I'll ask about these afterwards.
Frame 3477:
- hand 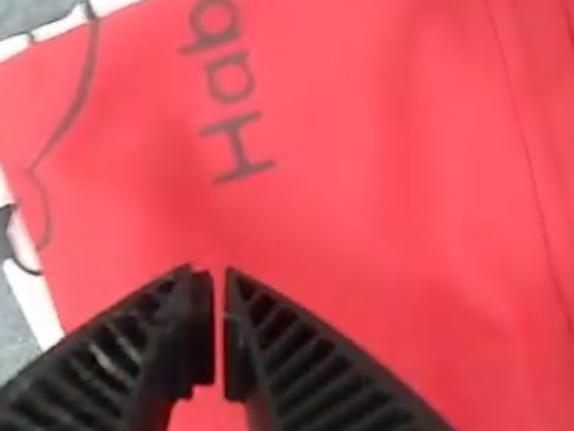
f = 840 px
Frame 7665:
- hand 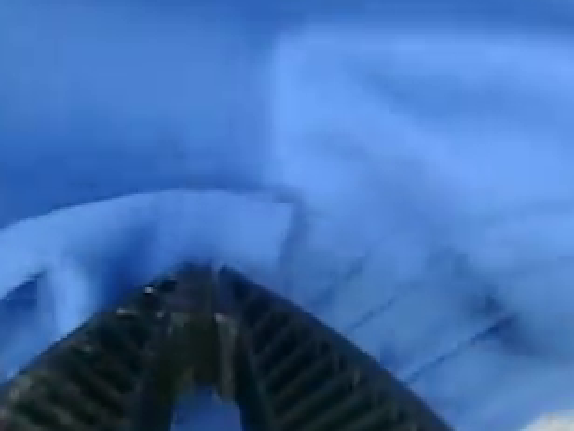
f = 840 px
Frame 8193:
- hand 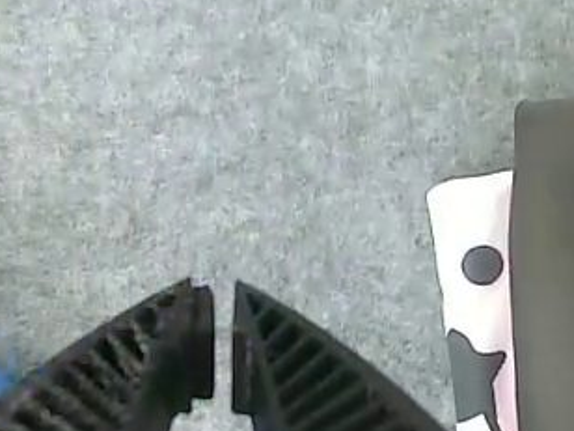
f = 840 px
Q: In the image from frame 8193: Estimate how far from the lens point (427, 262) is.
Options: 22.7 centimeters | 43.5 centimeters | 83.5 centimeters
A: 22.7 centimeters
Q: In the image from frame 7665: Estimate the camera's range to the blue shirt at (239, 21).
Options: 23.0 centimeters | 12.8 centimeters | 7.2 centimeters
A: 12.8 centimeters
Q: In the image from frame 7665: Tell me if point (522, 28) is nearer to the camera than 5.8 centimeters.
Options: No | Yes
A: No
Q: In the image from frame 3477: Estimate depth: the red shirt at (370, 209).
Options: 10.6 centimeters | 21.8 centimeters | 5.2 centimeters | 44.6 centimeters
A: 21.8 centimeters
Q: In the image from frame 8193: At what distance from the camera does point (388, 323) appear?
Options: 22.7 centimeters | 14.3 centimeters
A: 22.7 centimeters
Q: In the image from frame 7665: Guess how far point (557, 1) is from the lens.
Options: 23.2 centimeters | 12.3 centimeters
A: 12.3 centimeters
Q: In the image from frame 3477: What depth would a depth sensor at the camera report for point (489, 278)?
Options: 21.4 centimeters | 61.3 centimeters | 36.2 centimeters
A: 21.4 centimeters
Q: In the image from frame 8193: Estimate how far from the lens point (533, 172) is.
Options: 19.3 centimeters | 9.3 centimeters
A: 19.3 centimeters
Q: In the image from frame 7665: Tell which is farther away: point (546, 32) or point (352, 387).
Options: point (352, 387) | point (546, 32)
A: point (546, 32)
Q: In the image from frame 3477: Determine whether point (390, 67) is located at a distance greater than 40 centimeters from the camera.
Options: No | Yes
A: No
